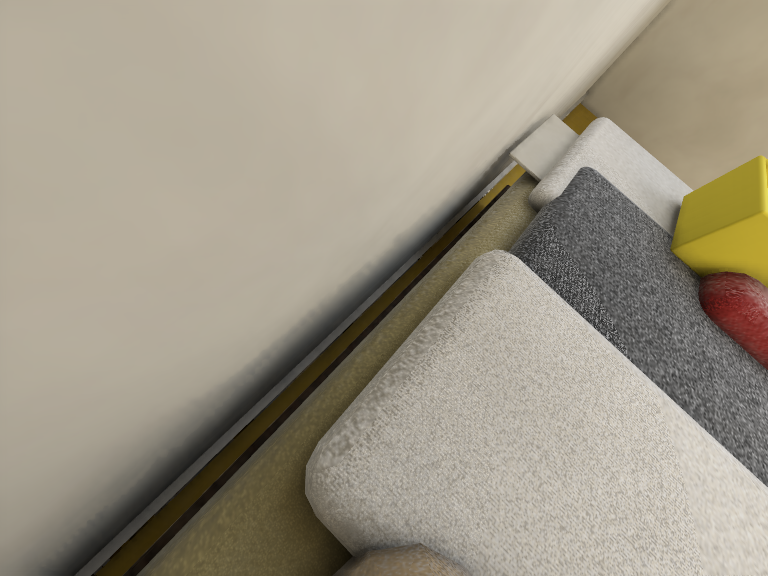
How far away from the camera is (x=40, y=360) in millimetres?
116

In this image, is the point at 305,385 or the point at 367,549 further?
the point at 305,385

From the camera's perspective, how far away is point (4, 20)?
5.2cm

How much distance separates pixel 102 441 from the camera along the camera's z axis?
0.221 metres

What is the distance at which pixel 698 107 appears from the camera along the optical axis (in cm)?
212.3

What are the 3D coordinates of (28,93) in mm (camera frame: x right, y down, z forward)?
(-79, -43, 61)

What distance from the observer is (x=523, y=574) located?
1.118ft

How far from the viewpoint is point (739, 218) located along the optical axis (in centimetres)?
65.4

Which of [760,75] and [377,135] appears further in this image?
[760,75]

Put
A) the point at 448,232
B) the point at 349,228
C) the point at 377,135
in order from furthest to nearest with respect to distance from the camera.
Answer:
1. the point at 448,232
2. the point at 349,228
3. the point at 377,135

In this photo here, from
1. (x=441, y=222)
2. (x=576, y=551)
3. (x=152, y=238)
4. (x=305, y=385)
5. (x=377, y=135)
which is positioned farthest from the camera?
(x=441, y=222)

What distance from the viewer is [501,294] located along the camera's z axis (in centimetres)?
50.5

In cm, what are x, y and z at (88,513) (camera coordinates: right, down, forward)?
(-37.0, 28.2, 34.2)

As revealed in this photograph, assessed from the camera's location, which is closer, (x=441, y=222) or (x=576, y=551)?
(x=576, y=551)

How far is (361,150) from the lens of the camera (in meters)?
0.191

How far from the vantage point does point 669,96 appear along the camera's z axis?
2.181m

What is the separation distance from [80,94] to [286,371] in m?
0.854

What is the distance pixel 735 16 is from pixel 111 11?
3411 mm

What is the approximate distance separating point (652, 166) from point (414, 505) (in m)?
1.362

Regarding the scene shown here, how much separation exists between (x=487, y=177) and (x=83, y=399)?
4.307 feet

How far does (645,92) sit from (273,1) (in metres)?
3.430

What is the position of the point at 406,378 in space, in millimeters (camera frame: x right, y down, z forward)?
(33, 133, 400)

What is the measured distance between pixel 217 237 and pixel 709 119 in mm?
3523
